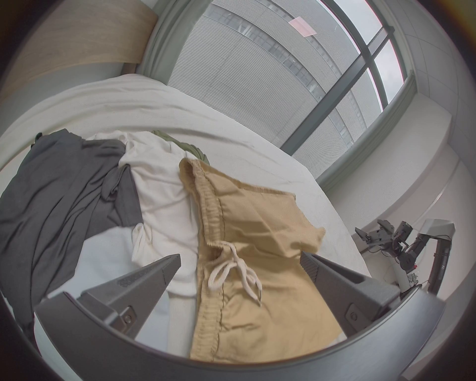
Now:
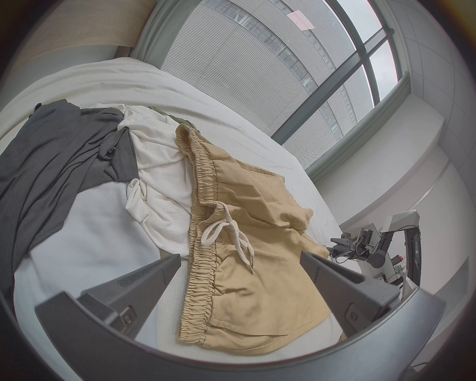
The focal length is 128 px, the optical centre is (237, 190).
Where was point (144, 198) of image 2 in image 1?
[150, 242]
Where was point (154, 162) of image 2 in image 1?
[158, 204]
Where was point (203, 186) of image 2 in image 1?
[209, 227]
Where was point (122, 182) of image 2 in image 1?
[126, 227]
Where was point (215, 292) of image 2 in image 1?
[222, 329]
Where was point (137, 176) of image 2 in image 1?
[141, 220]
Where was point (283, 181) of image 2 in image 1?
[294, 199]
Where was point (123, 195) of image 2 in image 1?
[129, 241]
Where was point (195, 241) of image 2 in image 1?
[202, 282]
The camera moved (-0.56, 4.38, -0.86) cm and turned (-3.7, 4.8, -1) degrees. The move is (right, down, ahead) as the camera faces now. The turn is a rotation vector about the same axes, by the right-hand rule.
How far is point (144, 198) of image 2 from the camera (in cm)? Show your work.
Same point in image 1: (150, 242)
Lens distortion: too large to triangulate
Depth ≈ 13.2 cm
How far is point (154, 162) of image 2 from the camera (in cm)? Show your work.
Same point in image 1: (158, 204)
Lens distortion: too large to triangulate
Depth ≈ 15.4 cm
